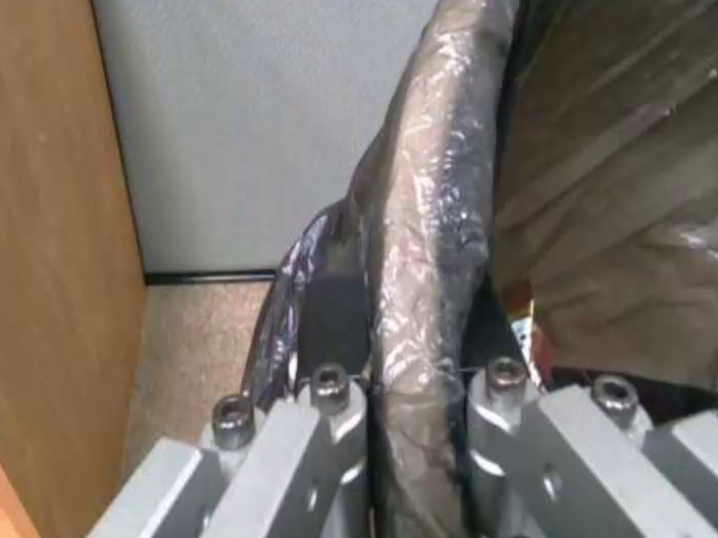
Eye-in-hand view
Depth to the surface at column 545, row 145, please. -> Around 8.0 in
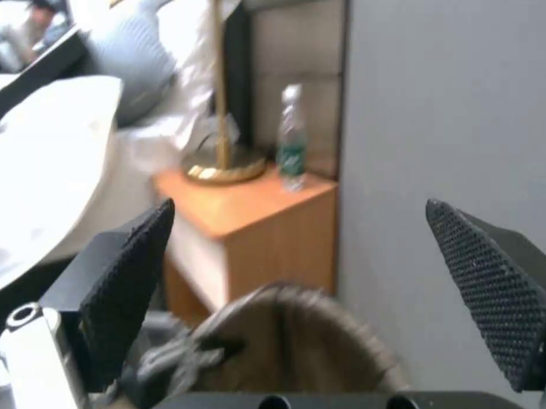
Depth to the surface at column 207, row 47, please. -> Around 33.5 in
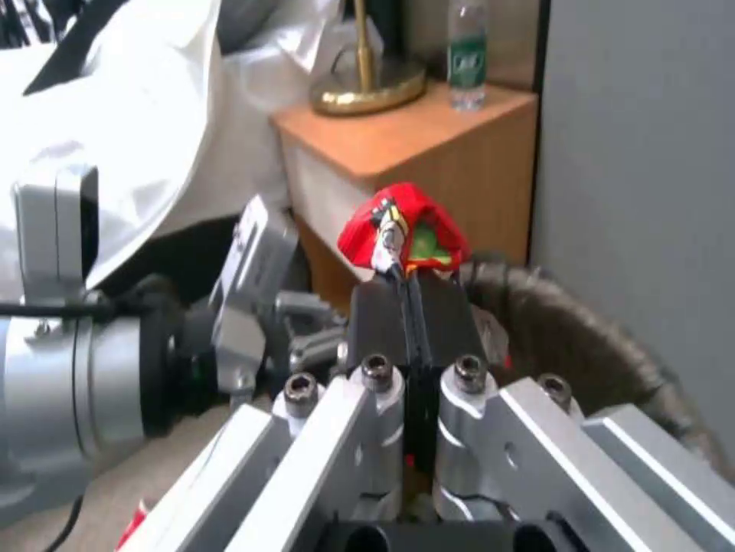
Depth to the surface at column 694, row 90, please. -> Around 17.0 in
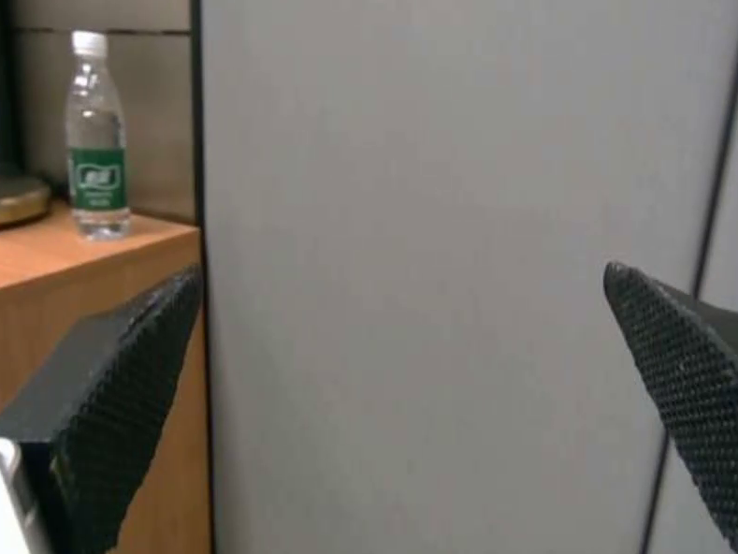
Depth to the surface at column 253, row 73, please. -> Around 21.6 in
